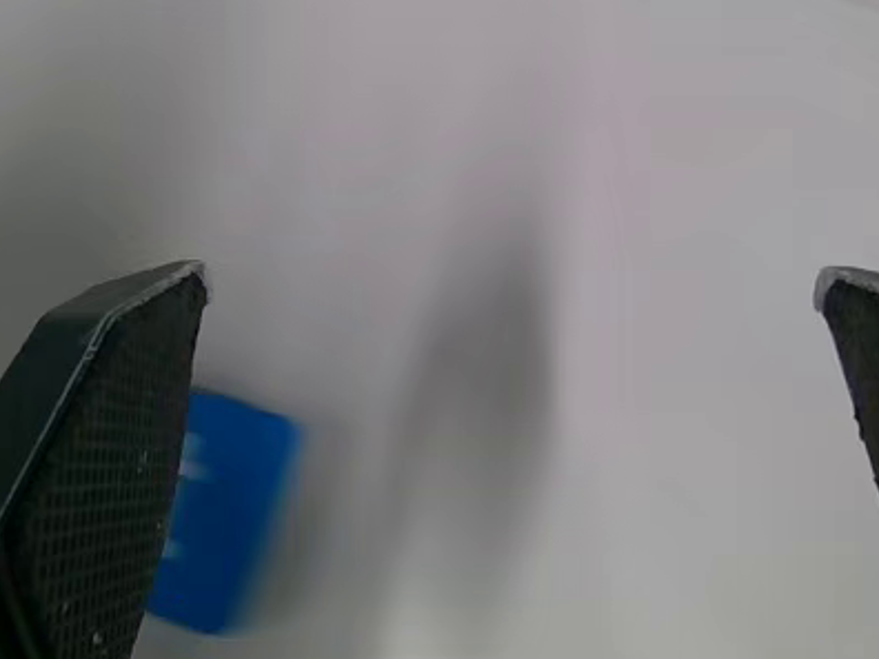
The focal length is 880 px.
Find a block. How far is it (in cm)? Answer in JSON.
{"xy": [225, 535], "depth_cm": 12.6}
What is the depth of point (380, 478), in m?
0.139
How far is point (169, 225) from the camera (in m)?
0.149
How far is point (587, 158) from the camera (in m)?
0.181
